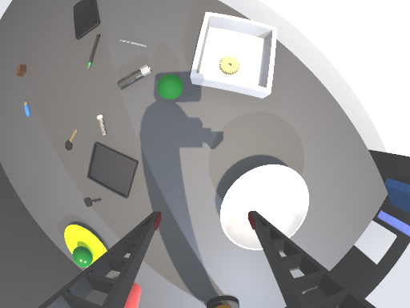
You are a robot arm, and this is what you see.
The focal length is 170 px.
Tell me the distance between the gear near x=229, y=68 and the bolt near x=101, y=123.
25.5 centimeters
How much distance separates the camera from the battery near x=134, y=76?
26.5 centimeters
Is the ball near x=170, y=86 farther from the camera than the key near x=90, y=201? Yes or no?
No
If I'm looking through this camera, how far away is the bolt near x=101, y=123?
28.5 centimeters
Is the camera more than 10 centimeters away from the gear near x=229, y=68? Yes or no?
Yes
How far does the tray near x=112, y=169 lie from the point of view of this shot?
30.2 centimeters
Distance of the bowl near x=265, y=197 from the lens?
30.4 centimeters
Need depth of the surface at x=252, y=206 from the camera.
30.6 centimeters
